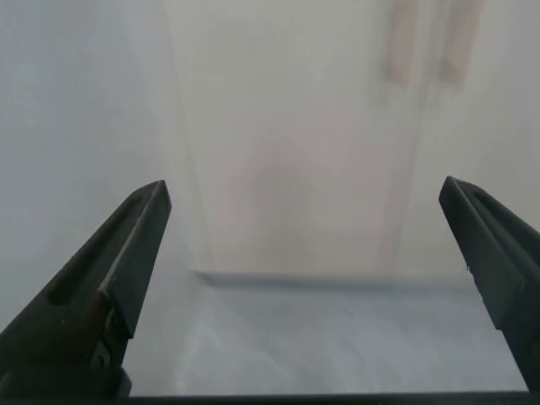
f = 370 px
Compute the depth of the spot at x=118, y=108 in camera coordinates. Report lengths in cm. 51.8
Which is further off, the spot at x=242, y=145 or the spot at x=109, y=24? spot at x=242, y=145
what depth is the spot at x=142, y=370 at
Report lengths in cm. 59.8
distance from camera to the spot at x=320, y=330 (cm)? 81.7
